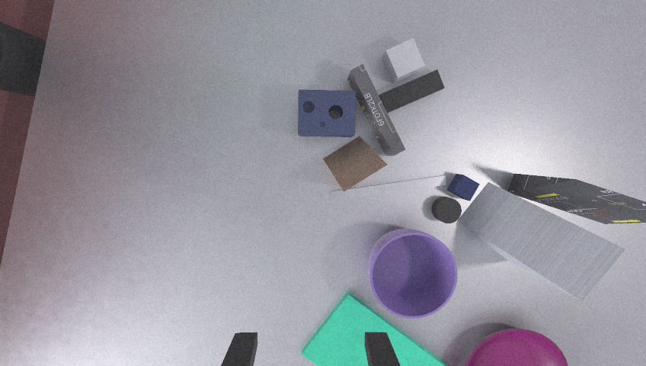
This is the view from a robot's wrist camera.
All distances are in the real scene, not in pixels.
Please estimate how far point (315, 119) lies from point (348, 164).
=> roughly 6.9 centimeters
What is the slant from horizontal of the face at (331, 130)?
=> roughly 1°
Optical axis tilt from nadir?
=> roughly 4°
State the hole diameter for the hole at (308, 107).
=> roughly 1.4 centimeters
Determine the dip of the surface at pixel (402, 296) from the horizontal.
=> roughly 78°
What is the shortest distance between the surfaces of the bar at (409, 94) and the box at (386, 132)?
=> roughly 0.9 centimeters
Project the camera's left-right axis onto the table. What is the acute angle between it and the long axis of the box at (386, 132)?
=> roughly 63°
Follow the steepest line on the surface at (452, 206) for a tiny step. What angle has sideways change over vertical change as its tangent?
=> roughly 90°
